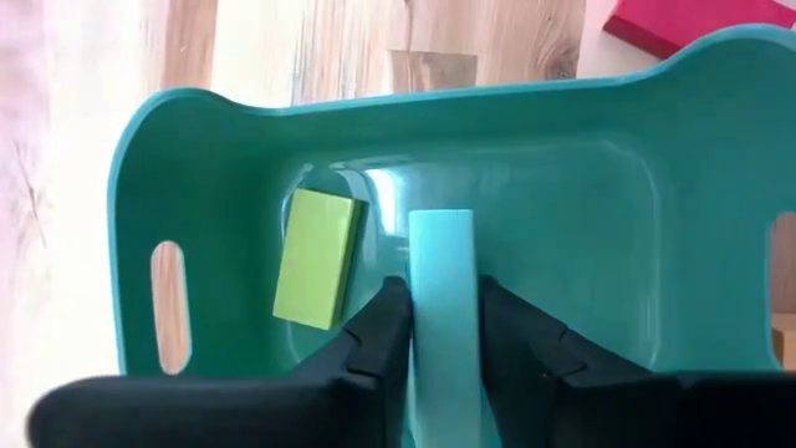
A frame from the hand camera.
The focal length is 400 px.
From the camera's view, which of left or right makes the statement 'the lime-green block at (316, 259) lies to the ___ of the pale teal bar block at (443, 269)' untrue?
right
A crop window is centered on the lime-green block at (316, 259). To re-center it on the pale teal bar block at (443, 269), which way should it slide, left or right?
right
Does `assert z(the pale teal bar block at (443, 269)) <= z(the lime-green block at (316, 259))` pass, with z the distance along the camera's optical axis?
yes
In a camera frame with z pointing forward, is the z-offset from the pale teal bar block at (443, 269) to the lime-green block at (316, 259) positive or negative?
positive
